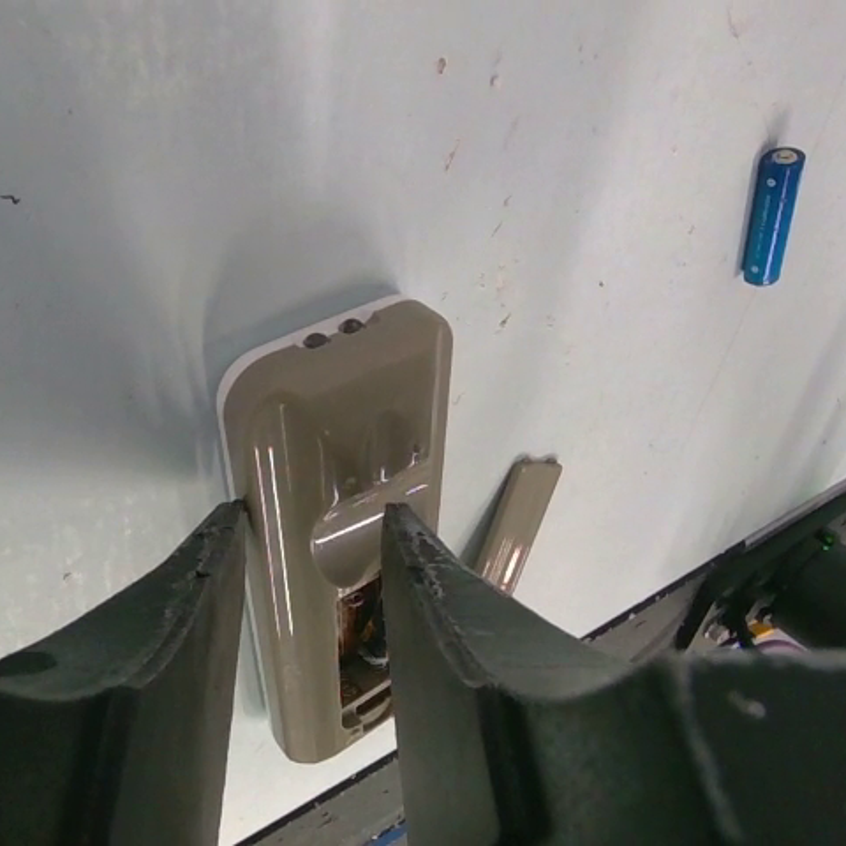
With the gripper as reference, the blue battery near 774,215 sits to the right.
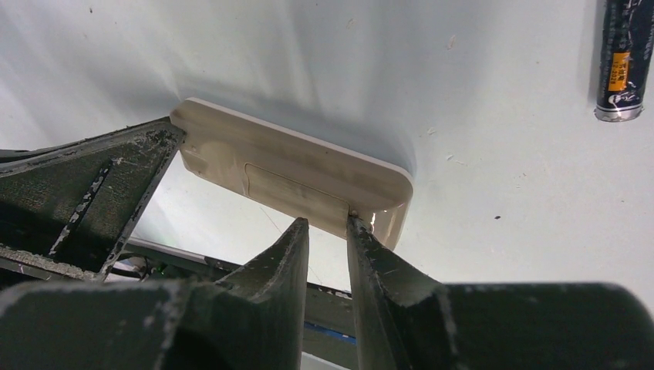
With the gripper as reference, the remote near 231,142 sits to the left.
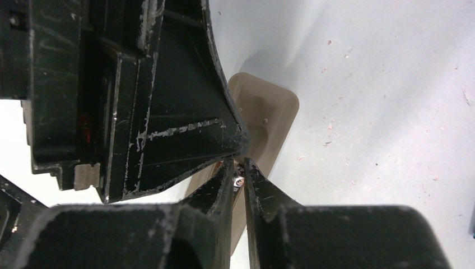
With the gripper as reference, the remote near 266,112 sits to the right.
